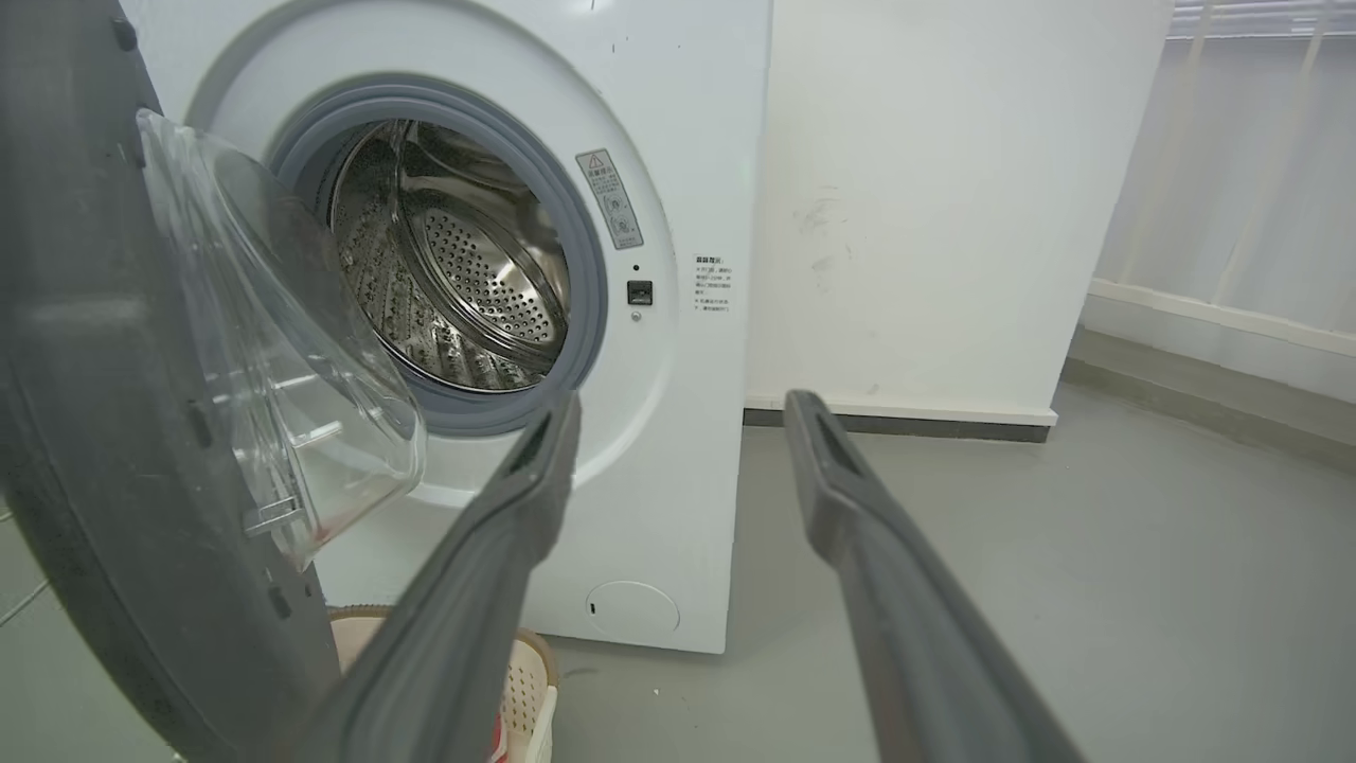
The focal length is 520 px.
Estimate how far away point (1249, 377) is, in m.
1.238
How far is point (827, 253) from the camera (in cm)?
101.1
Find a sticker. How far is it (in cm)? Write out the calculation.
Location: (595, 162)
Opposite edges: (590, 151), (632, 246)
Span in pixels = sqrt((632 - 590)^2 + (246 - 151)^2) = 104 px
Physical span: about 8.3 cm
Depth = focal length * physical span / span in pixels = 520 * 8.3 / 104 = 41.5 cm
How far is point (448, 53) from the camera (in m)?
0.403
